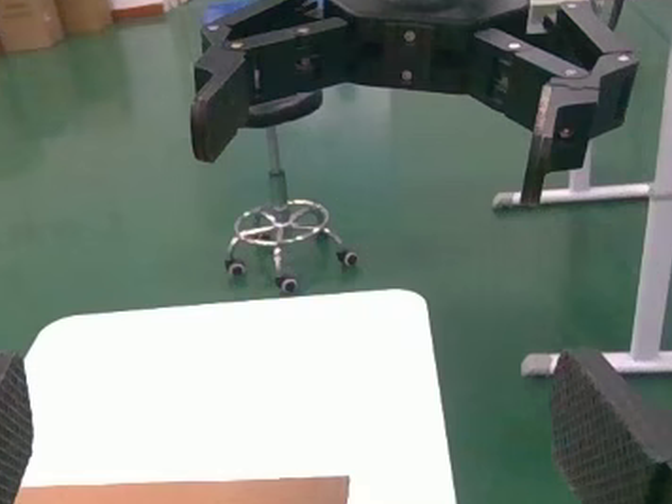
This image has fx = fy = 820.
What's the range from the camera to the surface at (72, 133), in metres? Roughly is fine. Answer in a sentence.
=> The surface at (72, 133) sits about 3.5 m away.
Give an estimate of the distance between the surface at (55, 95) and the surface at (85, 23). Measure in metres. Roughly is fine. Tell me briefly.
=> Roughly 0.7 m.
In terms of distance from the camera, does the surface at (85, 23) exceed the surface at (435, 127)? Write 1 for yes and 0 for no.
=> 1
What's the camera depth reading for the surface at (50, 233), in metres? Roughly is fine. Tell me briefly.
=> About 2.8 m.
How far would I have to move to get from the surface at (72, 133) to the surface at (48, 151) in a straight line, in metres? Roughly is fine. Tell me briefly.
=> About 0.2 m, straight-line.
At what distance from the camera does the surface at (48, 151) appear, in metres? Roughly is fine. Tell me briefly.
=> Close to 3.4 m.
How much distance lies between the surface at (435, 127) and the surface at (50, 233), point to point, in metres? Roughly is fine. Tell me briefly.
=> About 1.5 m, straight-line.
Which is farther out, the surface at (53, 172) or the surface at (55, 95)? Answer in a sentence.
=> The surface at (55, 95) is farther.
